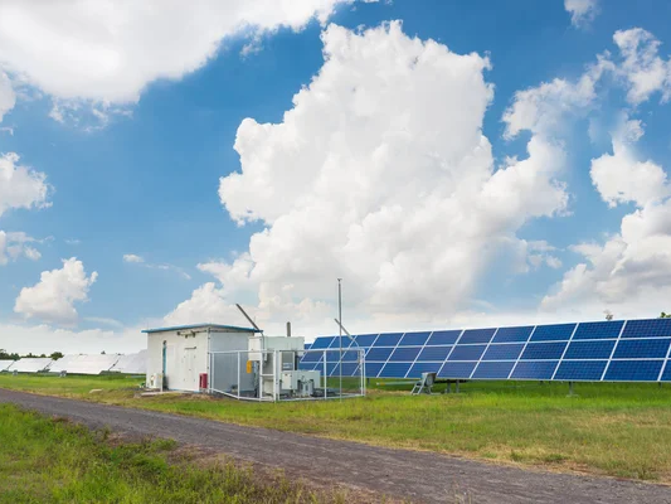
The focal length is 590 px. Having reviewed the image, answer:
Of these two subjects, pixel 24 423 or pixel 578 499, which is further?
pixel 24 423

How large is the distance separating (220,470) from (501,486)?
5.12 m

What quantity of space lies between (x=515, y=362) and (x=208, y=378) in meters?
16.2

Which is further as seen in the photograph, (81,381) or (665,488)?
(81,381)

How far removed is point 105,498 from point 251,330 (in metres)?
25.7

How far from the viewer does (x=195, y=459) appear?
41.2ft

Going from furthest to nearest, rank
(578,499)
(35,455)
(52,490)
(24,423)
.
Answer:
(24,423)
(35,455)
(52,490)
(578,499)

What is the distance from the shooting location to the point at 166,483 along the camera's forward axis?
1063cm

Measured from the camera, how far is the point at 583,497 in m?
8.85

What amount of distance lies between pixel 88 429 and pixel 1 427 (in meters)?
2.91

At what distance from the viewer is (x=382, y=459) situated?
39.8 ft

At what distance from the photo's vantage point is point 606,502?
8.53 meters

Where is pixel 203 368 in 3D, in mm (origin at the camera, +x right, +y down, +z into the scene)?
(-7331, 6490, 33123)

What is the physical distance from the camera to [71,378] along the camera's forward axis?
6361cm

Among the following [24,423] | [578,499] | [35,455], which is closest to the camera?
[578,499]

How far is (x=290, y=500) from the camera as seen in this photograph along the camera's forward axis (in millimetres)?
9017

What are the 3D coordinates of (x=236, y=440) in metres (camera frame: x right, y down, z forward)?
(-2.50, 4.74, 14.97)

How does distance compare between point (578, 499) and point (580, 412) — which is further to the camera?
point (580, 412)

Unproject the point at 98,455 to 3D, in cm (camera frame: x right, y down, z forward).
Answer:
(-544, 469, 1379)

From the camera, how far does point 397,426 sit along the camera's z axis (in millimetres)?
17348

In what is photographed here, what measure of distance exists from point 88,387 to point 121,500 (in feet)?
127

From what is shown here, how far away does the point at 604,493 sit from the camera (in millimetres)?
9069

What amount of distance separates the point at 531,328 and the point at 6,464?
1036 inches
